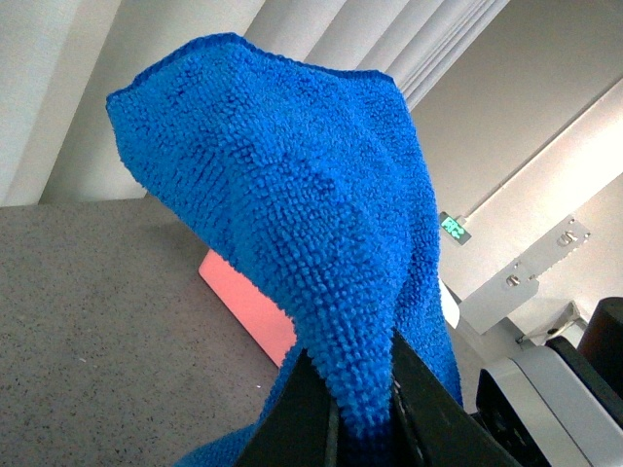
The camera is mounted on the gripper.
**Question:** Give me the range from the camera to pixel 173,70. (Unit: mm)
**Answer:** 104

**Question:** Range to pixel 274,172? (Unit: mm)
**Answer:** 84

**Question:** Pixel 173,70 from pixel 344,94, distance? (Unit: mm)
**Answer:** 60

